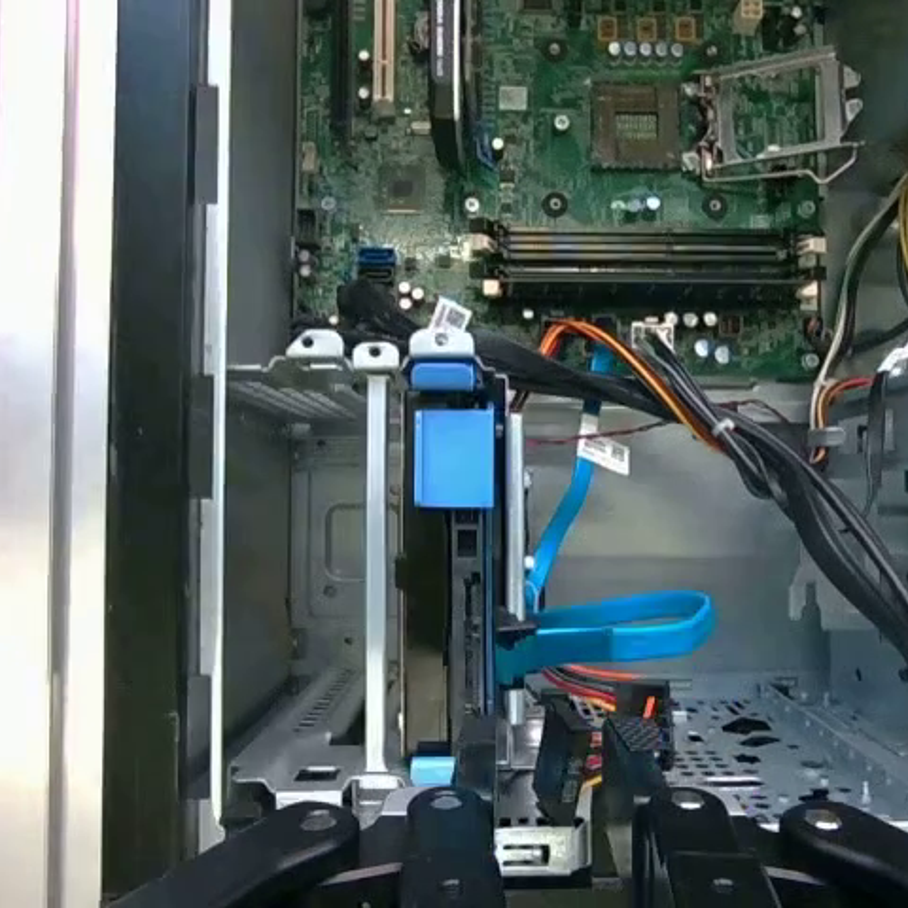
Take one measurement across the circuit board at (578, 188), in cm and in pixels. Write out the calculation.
Actual size ≈ 24.5 cm
Edges: (298, 183), (820, 193)
Size in the image = √((820 − 298)² + (193 − 183)²) = 522 px
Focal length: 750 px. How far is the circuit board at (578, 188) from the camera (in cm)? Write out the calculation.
Depth = focal length × actual size ÷ size in the image = 750 × 24.5 ÷ 522 = 35.2 cm
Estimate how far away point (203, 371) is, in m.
0.191
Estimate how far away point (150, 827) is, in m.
0.181
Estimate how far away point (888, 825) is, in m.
0.107
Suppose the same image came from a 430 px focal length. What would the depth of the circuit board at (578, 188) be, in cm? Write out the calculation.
Depth = focal length × actual size ÷ size in the image = 430 × 24.5 ÷ 522 = 20.2 cm
